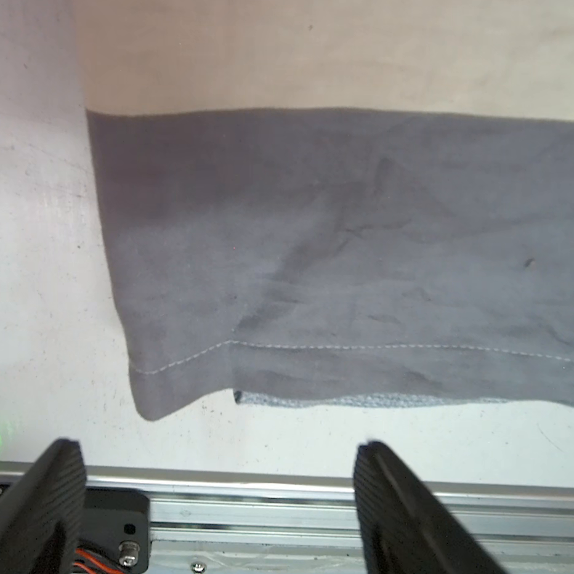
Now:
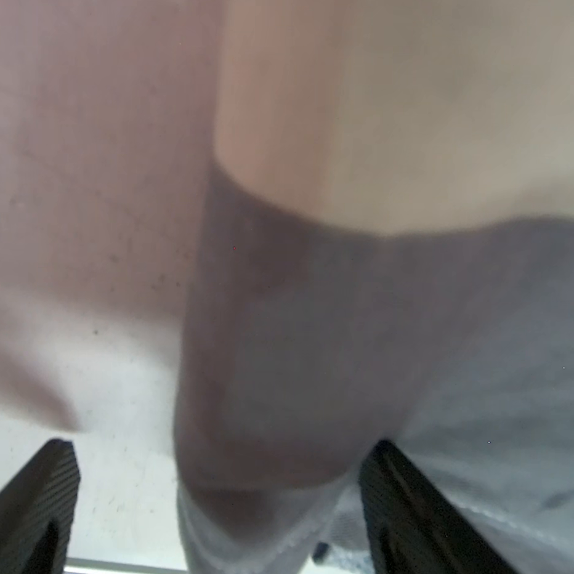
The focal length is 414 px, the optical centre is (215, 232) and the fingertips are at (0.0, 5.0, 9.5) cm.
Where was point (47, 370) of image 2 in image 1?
[58, 282]
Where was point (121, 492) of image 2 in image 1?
[119, 384]
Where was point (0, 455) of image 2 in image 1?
[41, 366]
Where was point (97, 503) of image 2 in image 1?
[105, 398]
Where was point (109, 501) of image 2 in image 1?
[113, 395]
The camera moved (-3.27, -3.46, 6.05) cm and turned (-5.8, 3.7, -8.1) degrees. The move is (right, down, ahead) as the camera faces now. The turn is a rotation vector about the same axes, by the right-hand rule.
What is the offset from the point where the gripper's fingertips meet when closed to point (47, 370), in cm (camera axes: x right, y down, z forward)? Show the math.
Same point in image 1: (58, 282)
Lens distortion: small
With the camera's turn undone = (58, 282) rotated by (5.8, -3.7, 8.1) degrees = (25, 216)
Shift in y = 216 - 370 = -154 px
Pixels from centre = 216 - 232 = -16 px
Depth = (focal length × move down - pixels from centre × move ahead) / shift = (414 × (-3.46) - (-16) × 6.05) / (-154) = (-1432.44 - (-96.8)) / (-154) = -1335.64 / (-154) = 8.7 cm
Right of the camera ≈ -3.5 cm
Down from the camera ≈ 2.7 cm
From the fingertips = (right, down, depth) - fingertips = (-3.5, 2.7, 8.7) - (0.0, 5.0, 9.5) = (-3.5, -2.3, -0.8) cm
Is that point where the fingertips would close? no
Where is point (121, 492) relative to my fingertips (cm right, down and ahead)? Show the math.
Same point in image 1: (119, 384)
Lens distortion: small
With the camera's turn undone = (119, 384) rotated by (5.8, -3.7, 8.1) degrees = (76, 324)
Shift in y = 324 - 492 = -168 px
Pixels from centre = 324 - 232 = 92 px
Depth = (focal length × move down - pixels from centre × move ahead) / shift = (414 × (-3.46) - 92 × 6.05) / (-168) = (-1432.44 - 556.6) / (-168) = -1989.04 / (-168) = 11.8 cm
Right of the camera ≈ -2.7 cm
Down from the camera ≈ 7.0 cm
From the fingertips = (right, down, depth) - fingertips = (-2.7, 7.0, 11.8) - (0.0, 5.0, 9.5) = (-2.7, 2.0, 2.3) cm
Is that point where the fingertips would close? no
